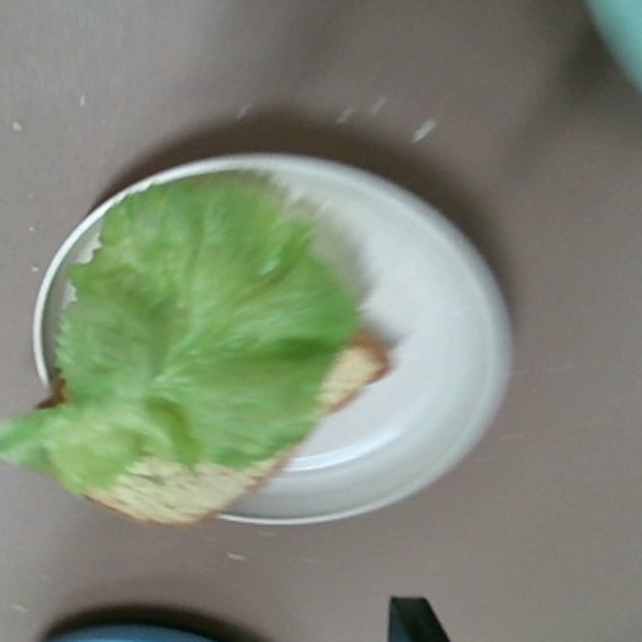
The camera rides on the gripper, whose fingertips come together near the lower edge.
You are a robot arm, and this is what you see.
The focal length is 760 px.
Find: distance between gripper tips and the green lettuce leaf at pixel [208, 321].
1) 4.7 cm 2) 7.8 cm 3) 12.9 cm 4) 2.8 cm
3
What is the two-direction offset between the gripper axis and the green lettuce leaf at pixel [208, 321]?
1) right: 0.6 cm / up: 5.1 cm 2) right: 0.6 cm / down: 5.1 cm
1
